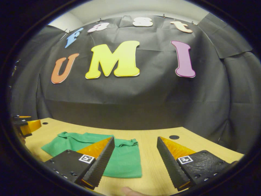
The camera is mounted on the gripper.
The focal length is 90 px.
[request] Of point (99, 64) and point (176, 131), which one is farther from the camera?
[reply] point (99, 64)
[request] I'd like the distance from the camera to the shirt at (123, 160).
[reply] 20.5 centimetres
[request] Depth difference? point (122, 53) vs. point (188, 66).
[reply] 8.7 centimetres
